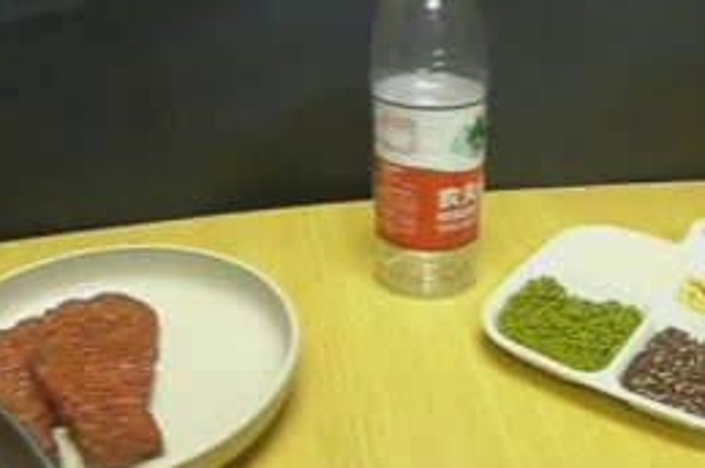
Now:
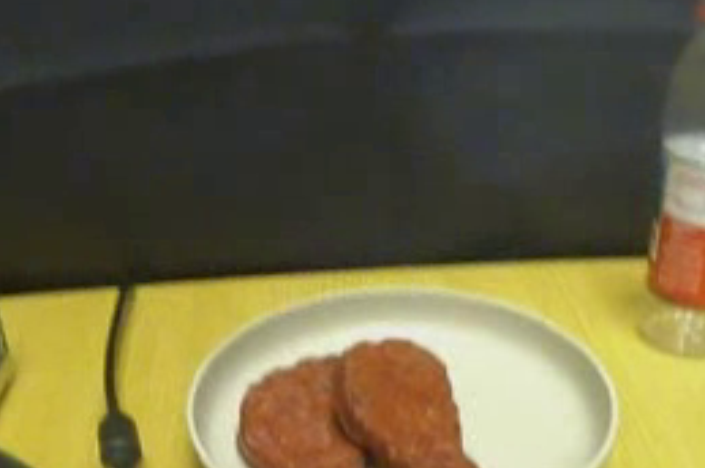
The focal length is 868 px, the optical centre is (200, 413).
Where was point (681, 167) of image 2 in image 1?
[386, 108]
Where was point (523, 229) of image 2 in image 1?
[279, 177]
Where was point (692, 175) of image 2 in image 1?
[397, 115]
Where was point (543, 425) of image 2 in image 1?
[234, 375]
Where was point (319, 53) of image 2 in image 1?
[51, 23]
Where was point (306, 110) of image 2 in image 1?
[44, 79]
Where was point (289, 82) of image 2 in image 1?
[25, 54]
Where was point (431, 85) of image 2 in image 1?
[164, 44]
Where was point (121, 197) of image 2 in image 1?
out of view
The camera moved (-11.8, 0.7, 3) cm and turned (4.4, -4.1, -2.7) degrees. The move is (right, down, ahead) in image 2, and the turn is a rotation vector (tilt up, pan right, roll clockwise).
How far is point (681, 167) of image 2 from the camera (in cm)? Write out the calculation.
In image 1: (386, 108)
Lens distortion: too large to triangulate
Depth ≈ 39.2 cm
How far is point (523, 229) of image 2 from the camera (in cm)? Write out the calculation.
In image 1: (279, 177)
Lens distortion: too large to triangulate
Depth ≈ 54.6 cm
